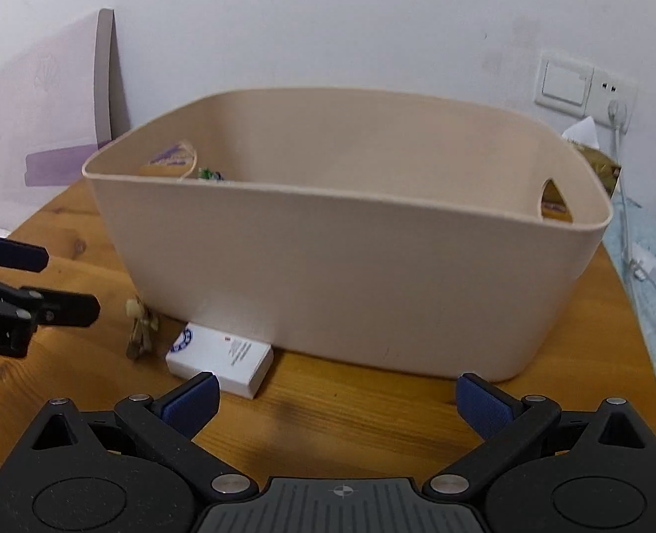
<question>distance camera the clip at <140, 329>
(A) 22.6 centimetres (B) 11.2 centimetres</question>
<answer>A</answer>
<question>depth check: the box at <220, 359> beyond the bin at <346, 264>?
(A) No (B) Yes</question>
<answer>B</answer>
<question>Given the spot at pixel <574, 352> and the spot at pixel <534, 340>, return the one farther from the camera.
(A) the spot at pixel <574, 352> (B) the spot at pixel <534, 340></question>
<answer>A</answer>
